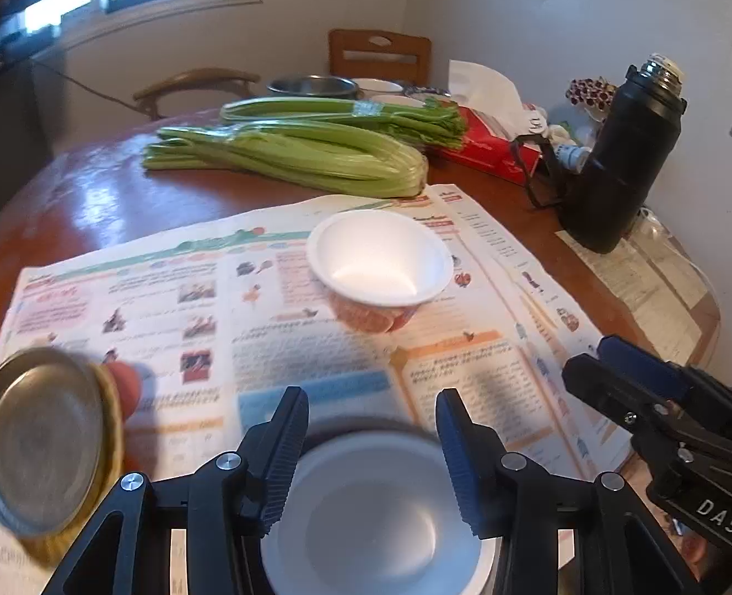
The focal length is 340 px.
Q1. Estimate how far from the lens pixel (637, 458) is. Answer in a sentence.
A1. The camera sees pixel (637, 458) at a depth of 0.207 m.

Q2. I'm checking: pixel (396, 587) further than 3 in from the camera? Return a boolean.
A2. True

